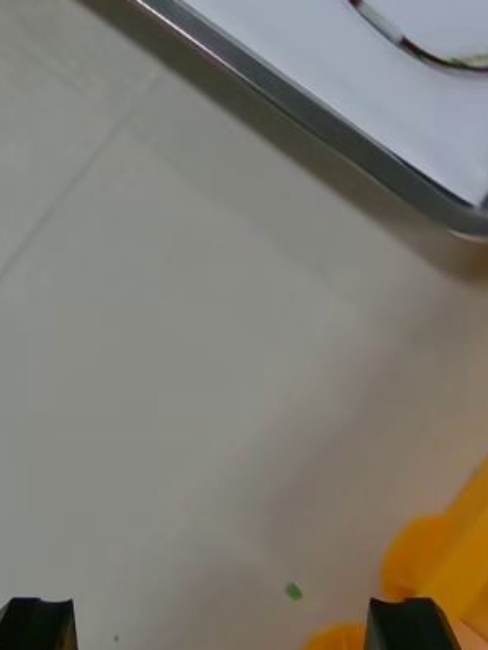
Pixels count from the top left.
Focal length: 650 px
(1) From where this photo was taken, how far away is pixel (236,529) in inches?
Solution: 11.3
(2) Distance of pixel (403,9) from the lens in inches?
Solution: 11.4
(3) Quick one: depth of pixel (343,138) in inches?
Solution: 11.1
